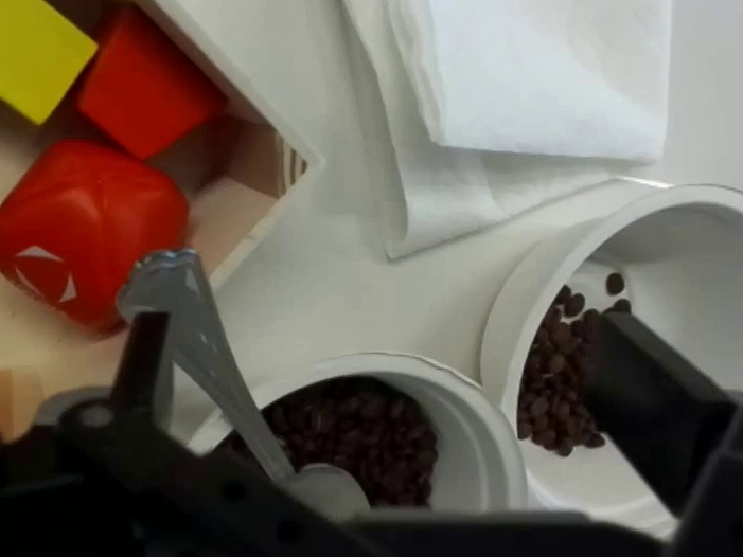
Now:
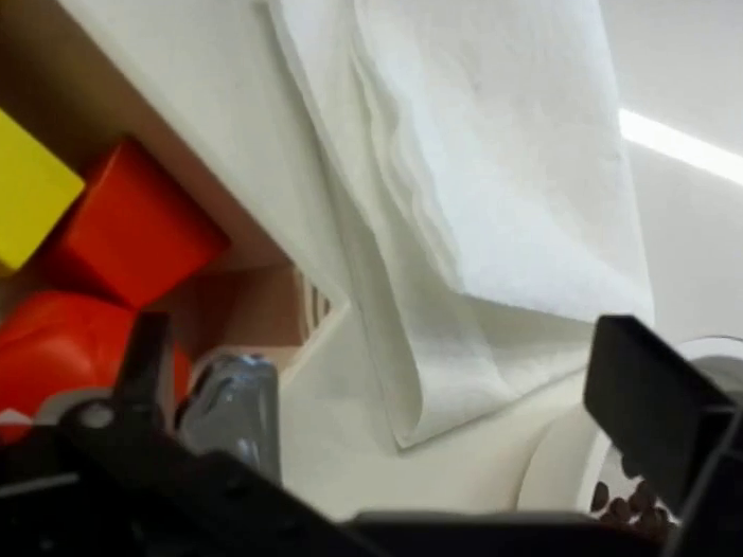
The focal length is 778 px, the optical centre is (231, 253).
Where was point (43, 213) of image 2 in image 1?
[61, 75]
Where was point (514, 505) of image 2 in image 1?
[487, 314]
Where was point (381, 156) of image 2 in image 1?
out of view
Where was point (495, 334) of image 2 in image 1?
[493, 161]
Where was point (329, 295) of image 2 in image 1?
[306, 156]
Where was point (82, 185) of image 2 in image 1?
[95, 47]
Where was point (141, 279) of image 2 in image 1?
[145, 135]
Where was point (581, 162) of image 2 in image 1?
out of view
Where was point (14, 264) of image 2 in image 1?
[38, 120]
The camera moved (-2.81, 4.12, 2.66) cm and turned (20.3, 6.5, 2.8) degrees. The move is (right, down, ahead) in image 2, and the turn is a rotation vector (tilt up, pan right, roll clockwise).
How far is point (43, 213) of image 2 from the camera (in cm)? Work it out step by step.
In image 1: (61, 75)
Lens distortion: small
Corrected for the turn = (61, 75) rotated by (-20.3, -6.5, -2.8) degrees = (-34, 364)
Parallax in y = 364 - 213 = 151 px
Pixels from centre = 364 - 253 = 111 px
Depth = (focal length * move down - pixels from centre * move ahead) / parallax = (778 * 4.12 - 111 * 2.66) / 151 = (3205.36 - 295.26) / 151 = 2910.1 / 151 = 19.3 cm
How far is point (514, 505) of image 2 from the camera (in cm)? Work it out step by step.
In image 1: (487, 314)
Lens distortion: small
Corrected for the turn = (487, 314) rotated by (-20.3, -6.5, -2.8) degrees = (420, 593)
Parallax in x = 420 - 514 = -94 px
Pixels from centre = 420 - 231 = 189 px
Depth = (focal length * move right - pixels from centre * move ahead) / parallax = (778 * (-2.81) - 189 * 2.66) / (-94) = (-2186.18 - 502.74) / (-94) = -2688.92 / (-94) = 28.6 cm
